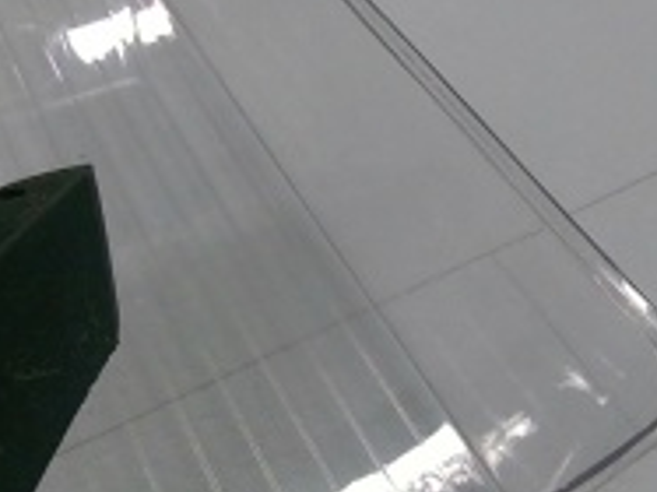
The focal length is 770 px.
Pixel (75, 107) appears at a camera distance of 0.221 m.
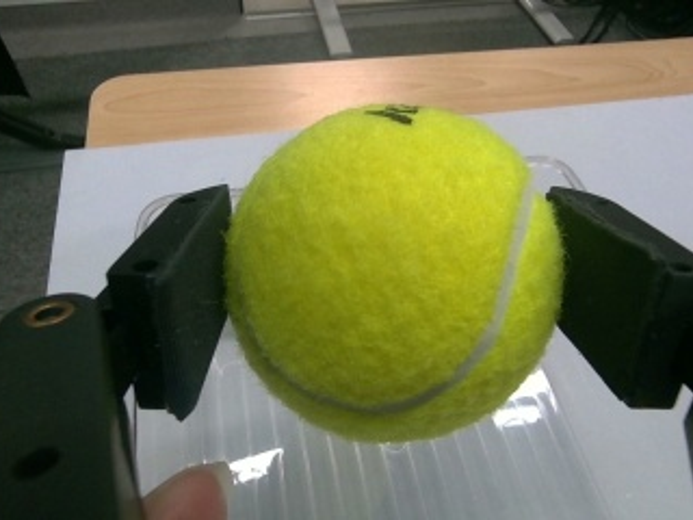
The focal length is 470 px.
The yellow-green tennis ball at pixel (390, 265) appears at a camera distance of 0.060 m.
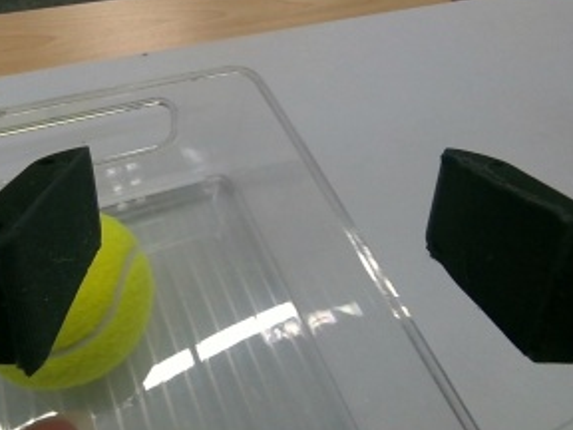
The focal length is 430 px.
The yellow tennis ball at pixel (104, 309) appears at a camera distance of 0.139 m.
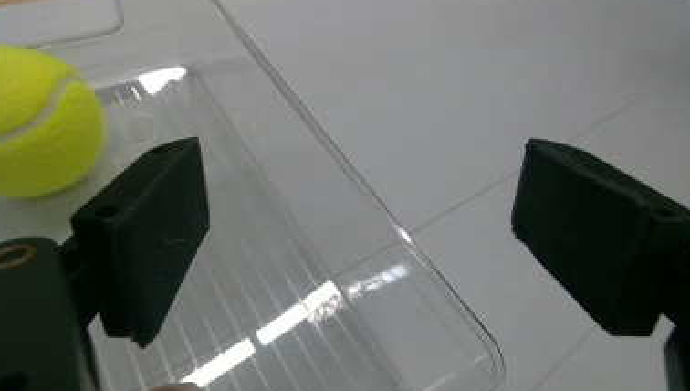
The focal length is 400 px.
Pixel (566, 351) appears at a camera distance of 0.195 m.
